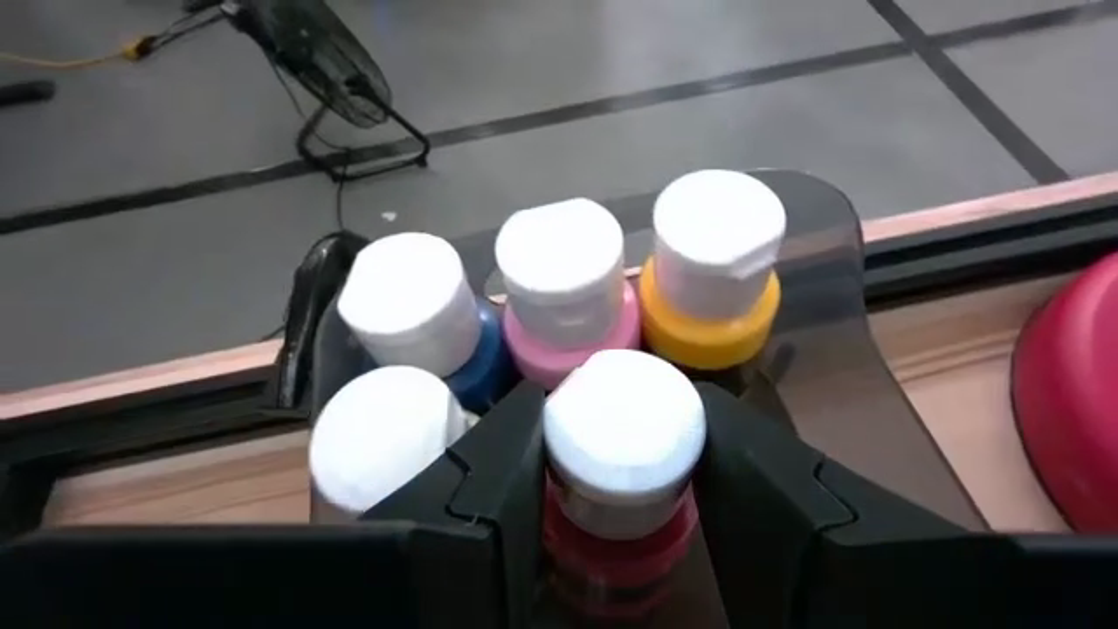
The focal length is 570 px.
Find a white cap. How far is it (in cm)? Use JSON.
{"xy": [406, 303], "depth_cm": 11.2}
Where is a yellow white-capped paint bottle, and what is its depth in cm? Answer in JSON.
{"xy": [708, 290], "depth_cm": 11.4}
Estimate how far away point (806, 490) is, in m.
0.07
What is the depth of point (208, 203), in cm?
163.1
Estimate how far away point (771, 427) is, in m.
0.08
